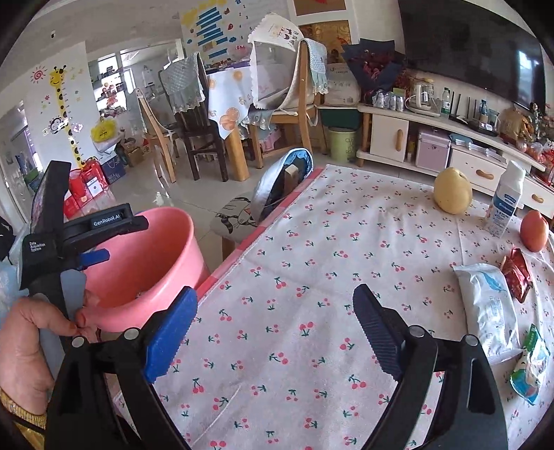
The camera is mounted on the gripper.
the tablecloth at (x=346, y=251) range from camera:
10.8 inches
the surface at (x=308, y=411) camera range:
5.2 inches
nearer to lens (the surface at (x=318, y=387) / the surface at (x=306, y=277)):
the surface at (x=318, y=387)
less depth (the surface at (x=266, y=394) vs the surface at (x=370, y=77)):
the surface at (x=266, y=394)
